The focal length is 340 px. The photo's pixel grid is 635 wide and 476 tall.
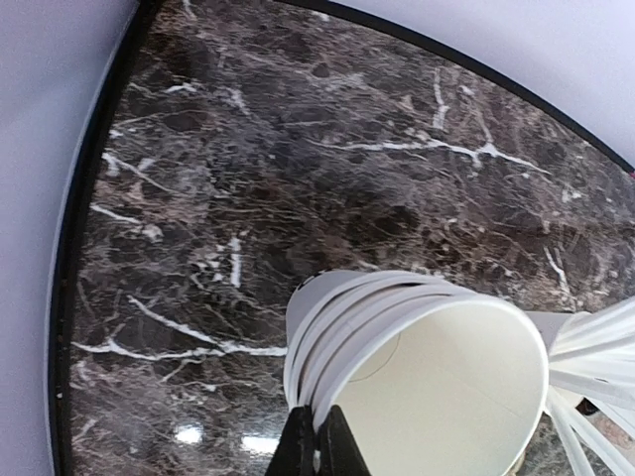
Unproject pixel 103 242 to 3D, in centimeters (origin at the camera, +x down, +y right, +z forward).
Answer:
(0.3, -16.7, 24.2)

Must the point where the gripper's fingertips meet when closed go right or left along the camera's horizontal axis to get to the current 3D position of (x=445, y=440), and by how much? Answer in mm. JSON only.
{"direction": "right", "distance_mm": 55}

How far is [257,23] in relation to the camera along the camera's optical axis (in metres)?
0.268

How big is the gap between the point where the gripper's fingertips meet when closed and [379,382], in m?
0.087

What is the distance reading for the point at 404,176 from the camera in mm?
292

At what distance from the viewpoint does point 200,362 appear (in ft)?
0.841

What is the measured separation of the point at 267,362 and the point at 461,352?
175mm

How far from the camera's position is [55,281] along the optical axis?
0.264 meters

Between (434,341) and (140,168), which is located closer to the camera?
(434,341)

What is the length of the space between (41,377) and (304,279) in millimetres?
293

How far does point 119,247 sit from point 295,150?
0.164 m

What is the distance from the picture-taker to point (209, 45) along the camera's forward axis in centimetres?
26.0

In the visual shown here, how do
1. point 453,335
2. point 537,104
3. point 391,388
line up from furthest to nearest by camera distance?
point 537,104
point 391,388
point 453,335

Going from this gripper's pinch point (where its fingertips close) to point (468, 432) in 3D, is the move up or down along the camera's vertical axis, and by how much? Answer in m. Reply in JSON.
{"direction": "down", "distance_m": 0.025}

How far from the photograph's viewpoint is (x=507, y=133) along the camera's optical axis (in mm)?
319

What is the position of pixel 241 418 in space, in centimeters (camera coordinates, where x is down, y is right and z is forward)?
(15.4, -5.8, 26.1)

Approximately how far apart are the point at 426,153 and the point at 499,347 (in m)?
0.226

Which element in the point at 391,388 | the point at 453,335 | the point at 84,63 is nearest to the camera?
the point at 453,335

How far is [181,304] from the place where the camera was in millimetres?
254

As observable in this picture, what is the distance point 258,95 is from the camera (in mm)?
268

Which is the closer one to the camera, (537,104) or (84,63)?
(84,63)

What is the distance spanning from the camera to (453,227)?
0.302 metres

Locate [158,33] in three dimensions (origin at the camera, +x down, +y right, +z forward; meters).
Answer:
(-0.188, -0.138, 0.250)

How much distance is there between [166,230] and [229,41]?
175mm

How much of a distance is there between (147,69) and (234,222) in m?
0.159

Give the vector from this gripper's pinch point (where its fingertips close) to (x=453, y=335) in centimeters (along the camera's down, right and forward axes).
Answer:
(-1.2, 6.0, 4.2)
